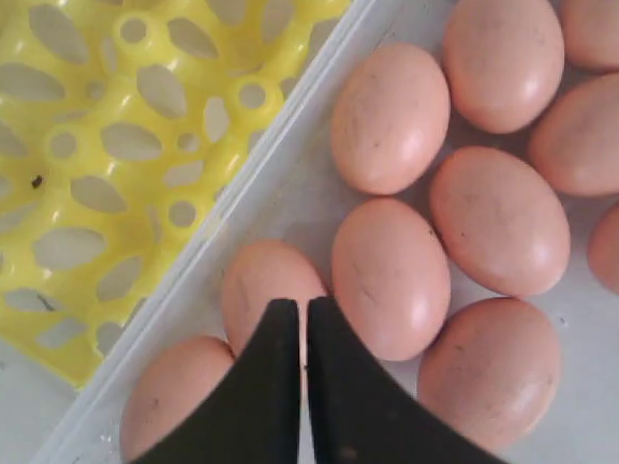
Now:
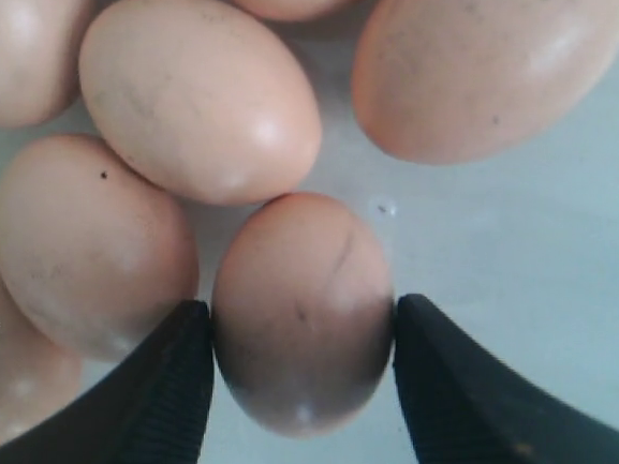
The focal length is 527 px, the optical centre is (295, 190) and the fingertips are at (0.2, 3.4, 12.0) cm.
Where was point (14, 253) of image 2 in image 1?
[370, 254]
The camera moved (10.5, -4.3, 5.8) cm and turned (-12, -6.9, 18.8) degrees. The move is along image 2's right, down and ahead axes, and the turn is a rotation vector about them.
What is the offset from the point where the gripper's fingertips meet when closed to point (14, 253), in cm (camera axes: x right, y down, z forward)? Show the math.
Same point in image 1: (370, 254)
Lens distortion: small
Corrected for the turn = (370, 254) rotated by (12, 6.9, -18.8) degrees = (434, 106)
Disparity in x = 434 - 14 = 420 px
Pixels from centre = 434 - 295 = 139 px
Depth = (focal length × move right - pixels from centre × move ahead) / disparity = (527 × 10.5 - 139 × 5.8) / 420 = (5533.5 - 806.2) / 420 = 4727.3 / 420 = 11.3 cm
Right of the camera = (x - centre x) × depth / focal length = (14 - 295) × 11.3 / 527 = -6.0 cm
Down from the camera = (y - centre y) × depth / focal length = (253 - 190) × 11.3 / 527 = 1.4 cm
From the fingertips = (right, down, depth) - fingertips = (-6.0, 1.4, 11.3) - (0.2, 3.4, 12.0) = (-6.2, -2.0, -0.7) cm
Between the fingers? no
